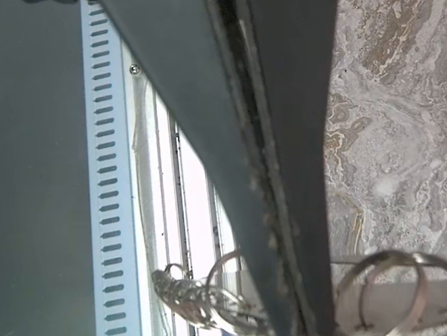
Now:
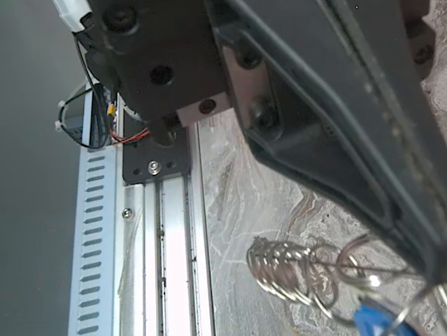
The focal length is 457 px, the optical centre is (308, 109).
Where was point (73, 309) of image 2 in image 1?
[91, 162]
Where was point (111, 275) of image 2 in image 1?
[125, 132]
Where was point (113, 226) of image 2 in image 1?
[123, 84]
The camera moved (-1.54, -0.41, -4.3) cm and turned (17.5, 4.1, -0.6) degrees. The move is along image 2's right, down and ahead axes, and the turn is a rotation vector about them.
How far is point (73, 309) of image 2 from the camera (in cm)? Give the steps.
Match in image 1: (91, 162)
Lens distortion: small, but non-square pixels can throw off triangulation
Depth ≈ 42.2 cm
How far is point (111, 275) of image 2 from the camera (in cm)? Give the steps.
Match in image 1: (125, 132)
Lens distortion: small, but non-square pixels can throw off triangulation
Depth ≈ 43.7 cm
